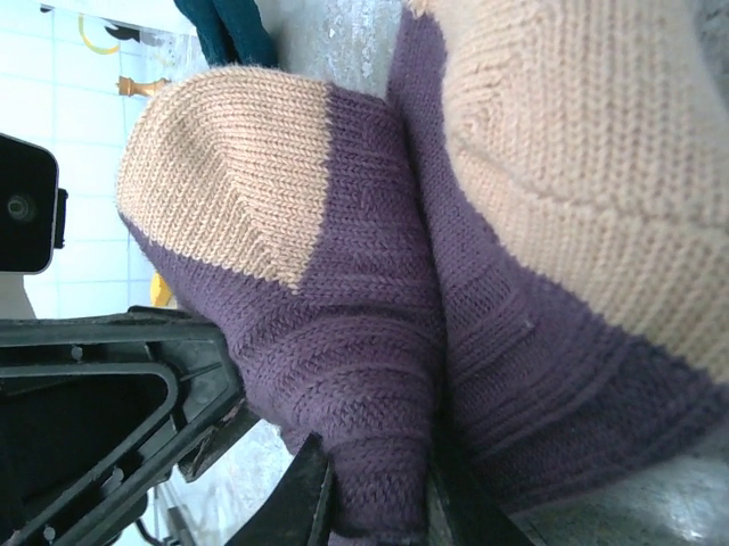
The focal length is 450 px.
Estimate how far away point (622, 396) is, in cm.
6.1
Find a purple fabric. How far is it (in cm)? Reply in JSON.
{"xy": [565, 403], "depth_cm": 6.7}
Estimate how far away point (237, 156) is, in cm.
8.2
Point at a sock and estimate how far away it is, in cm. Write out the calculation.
Location: (267, 193)
Edges: (196, 76), (431, 416)
Apparent size = √((431 − 196)² + (416 − 76)²) = 413 px
True size ≈ 7.4 cm
Depth = focal length × true size / apparent size = 450 × 7.4 / 413 = 8.1 cm
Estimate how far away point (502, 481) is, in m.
0.081
